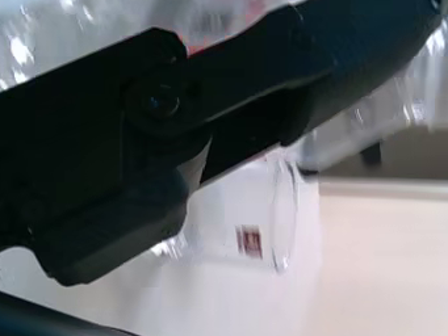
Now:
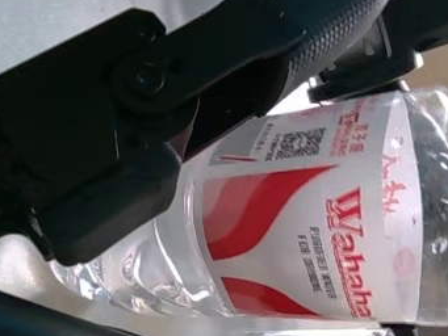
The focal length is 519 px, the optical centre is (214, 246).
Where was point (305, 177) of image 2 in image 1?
hidden
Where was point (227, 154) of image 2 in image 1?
hidden
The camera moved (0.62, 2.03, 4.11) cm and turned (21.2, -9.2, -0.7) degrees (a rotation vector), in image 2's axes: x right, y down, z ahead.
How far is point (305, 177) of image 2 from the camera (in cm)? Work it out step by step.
In image 1: hidden, so can't triangulate
Depth ~ 12.1 cm
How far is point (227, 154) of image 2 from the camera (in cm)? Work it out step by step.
In image 1: hidden, so can't triangulate
Depth ~ 13.7 cm
